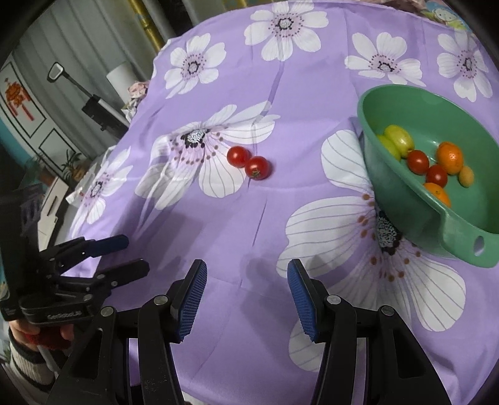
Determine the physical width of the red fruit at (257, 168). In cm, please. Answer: about 2.7 cm
